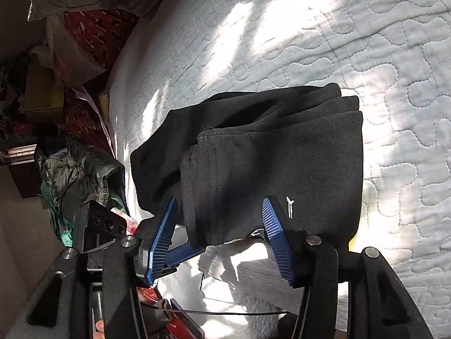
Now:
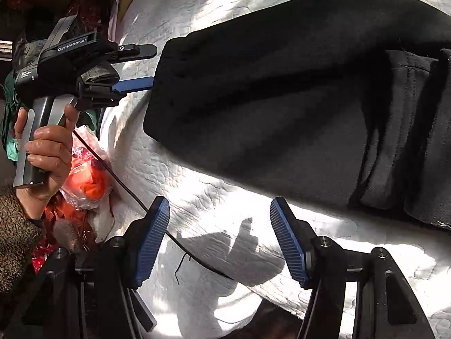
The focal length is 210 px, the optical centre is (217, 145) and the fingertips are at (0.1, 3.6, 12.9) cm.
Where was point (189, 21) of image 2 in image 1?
[140, 130]
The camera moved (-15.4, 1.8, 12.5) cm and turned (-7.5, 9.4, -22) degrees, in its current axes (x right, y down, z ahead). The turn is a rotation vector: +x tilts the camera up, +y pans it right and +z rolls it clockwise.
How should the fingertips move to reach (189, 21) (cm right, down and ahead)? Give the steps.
Match in image 1: (140, 130)
Lens distortion: large, but it mostly cancels out here
With the camera's turn undone = (140, 130) rotated by (7.5, -9.4, 22) degrees = (114, 62)
Disparity in x = 114 − 189 = -75 px
Pixels from centre = 114 − 217 = -103 px
Depth = (focal length × move right − pixels from centre × move ahead) ÷ disparity = (210 × (-15.4) − (-103) × 12.5) ÷ (-75) = (-3234 − (-1287.5)) ÷ (-75) = -1946.5 ÷ (-75) = 26.0 cm
Right of the camera ≈ -3.8 cm
Down from the camera ≈ -17.6 cm
From the fingertips = (right, down, depth) − fingertips = (-3.8, -17.6, 26.0) − (0.1, 3.6, 12.9) = (-3.9, -21.2, 13.1) cm
Between the fingers? no
